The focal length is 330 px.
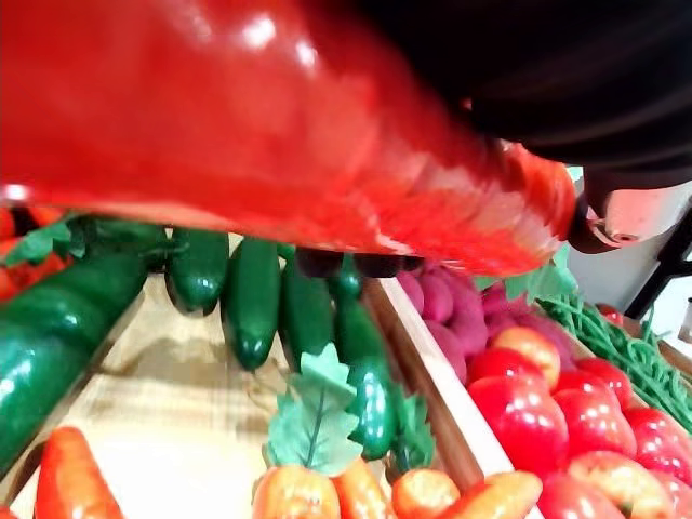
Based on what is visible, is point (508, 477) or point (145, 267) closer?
point (508, 477)

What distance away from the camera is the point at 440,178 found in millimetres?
75

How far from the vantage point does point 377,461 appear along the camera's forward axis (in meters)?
0.192

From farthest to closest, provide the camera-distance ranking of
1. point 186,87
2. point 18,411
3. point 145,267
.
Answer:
point 145,267, point 18,411, point 186,87

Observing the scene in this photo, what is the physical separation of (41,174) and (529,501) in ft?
0.559

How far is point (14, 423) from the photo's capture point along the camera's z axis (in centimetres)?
12.0

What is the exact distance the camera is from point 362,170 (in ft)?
0.206

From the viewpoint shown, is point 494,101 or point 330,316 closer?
point 494,101

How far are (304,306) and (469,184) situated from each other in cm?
19.3

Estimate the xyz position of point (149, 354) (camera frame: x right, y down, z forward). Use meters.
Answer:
(-0.124, 0.051, 0.198)

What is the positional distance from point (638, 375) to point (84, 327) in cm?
57.8

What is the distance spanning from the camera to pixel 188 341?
21.6 cm

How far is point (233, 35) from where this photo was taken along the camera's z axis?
0.042 metres

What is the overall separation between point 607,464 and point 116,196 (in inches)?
11.23

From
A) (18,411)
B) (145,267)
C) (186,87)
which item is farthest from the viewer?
(145,267)

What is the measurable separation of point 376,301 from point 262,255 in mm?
111

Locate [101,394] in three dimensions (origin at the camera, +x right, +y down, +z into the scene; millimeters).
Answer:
(-130, 64, 167)

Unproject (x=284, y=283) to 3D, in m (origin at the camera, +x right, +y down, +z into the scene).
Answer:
(-0.059, 0.012, 0.275)

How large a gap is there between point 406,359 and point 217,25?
0.239 metres

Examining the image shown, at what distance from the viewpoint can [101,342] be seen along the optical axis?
0.167 m

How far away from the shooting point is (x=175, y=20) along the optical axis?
40 mm

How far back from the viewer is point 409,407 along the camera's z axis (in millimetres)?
210

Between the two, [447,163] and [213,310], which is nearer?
[447,163]
